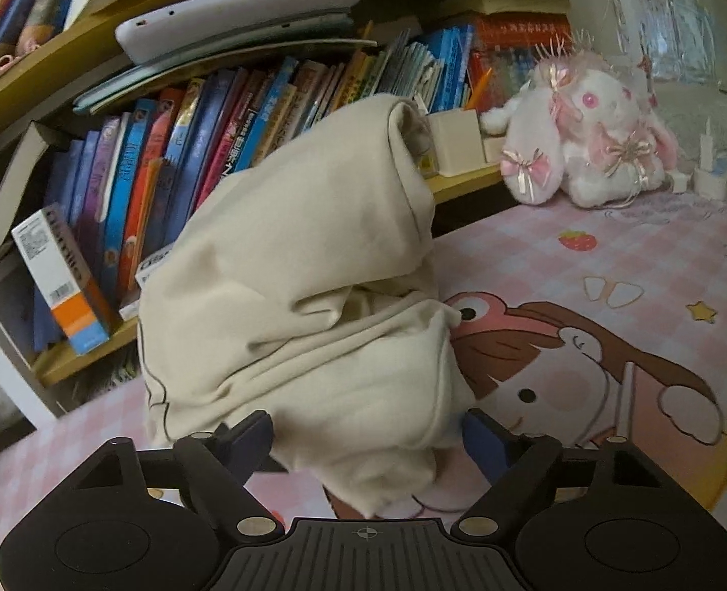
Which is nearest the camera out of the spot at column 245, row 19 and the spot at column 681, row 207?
For the spot at column 245, row 19 versus the spot at column 681, row 207, closer to the camera is the spot at column 245, row 19.
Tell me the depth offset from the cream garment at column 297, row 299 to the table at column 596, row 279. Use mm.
How much farther the table at column 596, row 279 is than the cream garment at column 297, row 299 from the camera: 93 mm.
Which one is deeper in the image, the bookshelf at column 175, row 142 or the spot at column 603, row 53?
Of the spot at column 603, row 53 and the bookshelf at column 175, row 142, the more remote from the camera is the spot at column 603, row 53.
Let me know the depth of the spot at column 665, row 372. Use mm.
The z-distance from the camera to the spot at column 665, row 372 is 163 mm.
